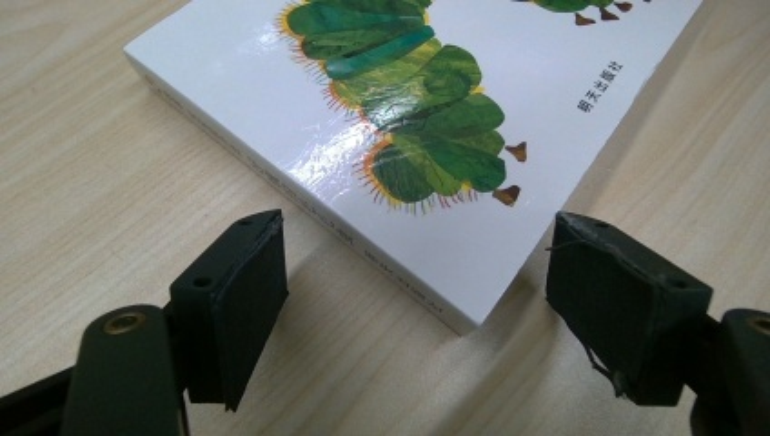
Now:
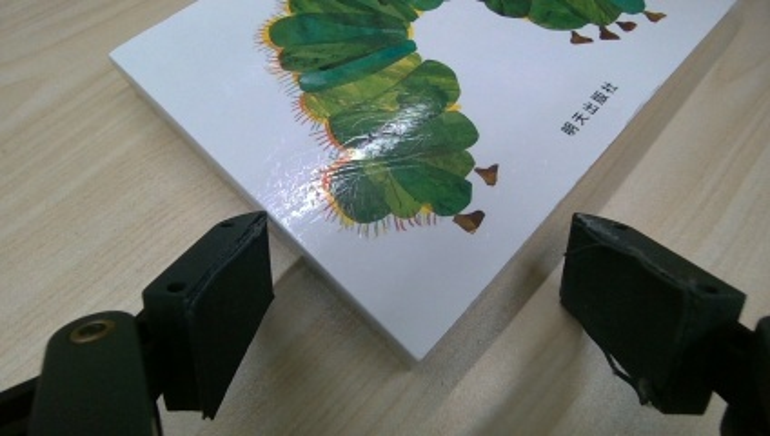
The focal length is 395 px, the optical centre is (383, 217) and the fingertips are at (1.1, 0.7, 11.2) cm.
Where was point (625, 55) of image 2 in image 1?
[625, 34]
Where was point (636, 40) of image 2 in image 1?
[633, 20]
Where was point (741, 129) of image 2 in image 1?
[721, 92]
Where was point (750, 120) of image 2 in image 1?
[730, 84]
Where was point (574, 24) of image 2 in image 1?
[577, 6]
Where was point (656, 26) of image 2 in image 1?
[649, 6]
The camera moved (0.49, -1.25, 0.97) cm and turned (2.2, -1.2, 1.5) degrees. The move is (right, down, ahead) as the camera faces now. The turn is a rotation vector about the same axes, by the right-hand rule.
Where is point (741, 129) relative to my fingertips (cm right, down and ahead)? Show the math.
Same point in image 1: (721, 92)
Lens distortion: small
Corrected for the turn = (721, 92) rotated by (-2.2, 1.2, -1.5) degrees = (728, 97)
Parallax in y = 97 - 129 = -32 px
Pixels from centre = 97 - 217 = -120 px
Depth = (focal length × move down - pixels from centre × move ahead) / parallax = (395 × (-1.25) - (-120) × 0.97) / (-32) = (-493.75 - (-116.4)) / (-32) = -377.35 / (-32) = 11.8 cm
Right of the camera = (x - centre x) × depth / focal length = (741 - 383) × 11.8 / 395 = 10.7 cm
Down from the camera = (y - centre y) × depth / focal length = (129 - 217) × 11.8 / 395 = -2.6 cm
Offset = (right, down, depth) - fingertips = (10.7, -2.6, 11.8) - (1.1, 0.7, 11.2) = (9.6, -3.3, 0.6) cm
If I closed now, would that point be between the fingertips? no
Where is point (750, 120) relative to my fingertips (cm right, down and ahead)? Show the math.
Same point in image 1: (730, 84)
Lens distortion: small
Corrected for the turn = (730, 84) rotated by (-2.2, 1.2, -1.5) degrees = (737, 89)
Parallax in y = 89 - 120 = -31 px
Pixels from centre = 89 - 217 = -128 px
Depth = (focal length × move down - pixels from centre × move ahead) / parallax = (395 × (-1.25) - (-128) × 0.97) / (-31) = (-493.75 - (-124.16)) / (-31) = -369.59 / (-31) = 11.9 cm
Right of the camera = (x - centre x) × depth / focal length = (750 - 383) × 11.9 / 395 = 11.1 cm
Down from the camera = (y - centre y) × depth / focal length = (120 - 217) × 11.9 / 395 = -2.9 cm
Offset = (right, down, depth) - fingertips = (11.1, -2.9, 11.9) - (1.1, 0.7, 11.2) = (10.0, -3.6, 0.7) cm
If I closed now, would that point be between the fingertips? no
